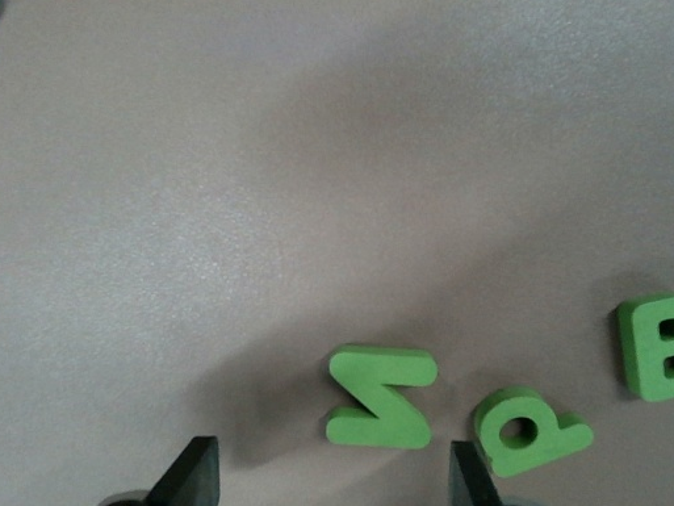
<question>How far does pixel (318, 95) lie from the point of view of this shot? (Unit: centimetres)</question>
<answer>Relative to the camera, pixel (318, 95) sits at a depth of 14.8 centimetres.</answer>
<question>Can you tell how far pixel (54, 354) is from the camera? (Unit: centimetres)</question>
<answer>From the lens, pixel (54, 354) is about 16.2 centimetres away.</answer>
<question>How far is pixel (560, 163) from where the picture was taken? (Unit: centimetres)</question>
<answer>Measured from the camera, pixel (560, 163) is 14.6 centimetres away.</answer>
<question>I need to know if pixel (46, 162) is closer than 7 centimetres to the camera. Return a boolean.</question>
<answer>False</answer>
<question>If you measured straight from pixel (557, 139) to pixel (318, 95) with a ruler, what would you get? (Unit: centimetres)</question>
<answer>A string stretched from pixel (557, 139) to pixel (318, 95) would measure 7.0 centimetres.</answer>
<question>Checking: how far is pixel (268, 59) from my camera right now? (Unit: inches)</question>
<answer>From the lens, pixel (268, 59) is about 5.8 inches away.</answer>
